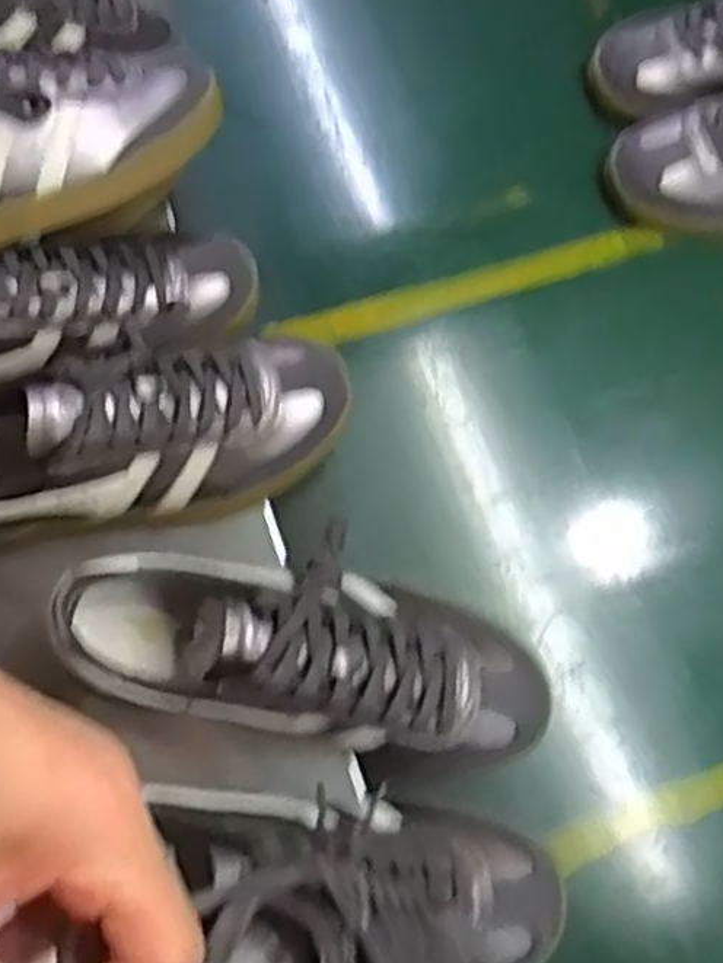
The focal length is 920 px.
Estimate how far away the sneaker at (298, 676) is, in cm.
48.4
